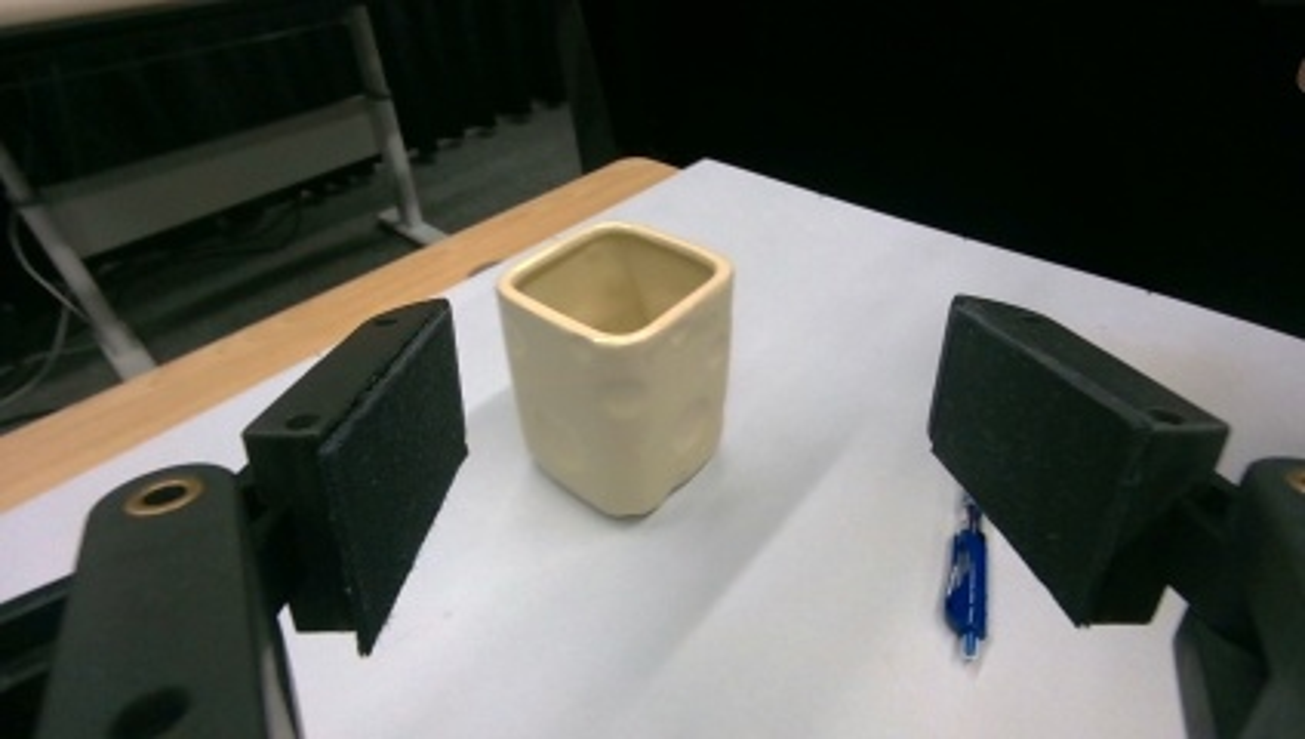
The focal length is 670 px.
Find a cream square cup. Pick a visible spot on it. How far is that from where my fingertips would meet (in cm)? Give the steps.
Where the fingertips would meet: pixel (682, 341), depth ≈ 10.8 cm
Cream square cup: pixel (614, 303), depth ≈ 33.7 cm
Forward = object depth - fingertip depth = 33.7 - 10.8 = 22.9 cm
Right of the fingertips ≈ -2.4 cm
Down from the fingertips ≈ -2.9 cm
Total distance = √(forward² + right² + down²) = √(22.9² + (-2.4)² + (-2.9)²) = 23.2 cm
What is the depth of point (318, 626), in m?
0.077
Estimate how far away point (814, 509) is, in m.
0.316
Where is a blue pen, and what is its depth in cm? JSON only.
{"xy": [967, 583], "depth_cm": 27.7}
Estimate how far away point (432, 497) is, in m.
0.098
